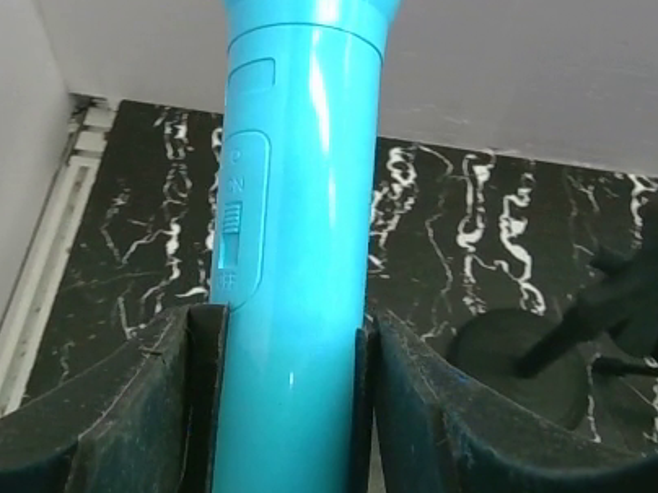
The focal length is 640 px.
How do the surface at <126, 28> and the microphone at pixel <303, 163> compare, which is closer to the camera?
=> the microphone at pixel <303, 163>
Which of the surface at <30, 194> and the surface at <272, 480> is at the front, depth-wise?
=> the surface at <272, 480>
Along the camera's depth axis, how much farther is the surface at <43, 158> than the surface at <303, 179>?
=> approximately 17.4 inches
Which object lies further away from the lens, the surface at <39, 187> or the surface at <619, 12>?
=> the surface at <39, 187>
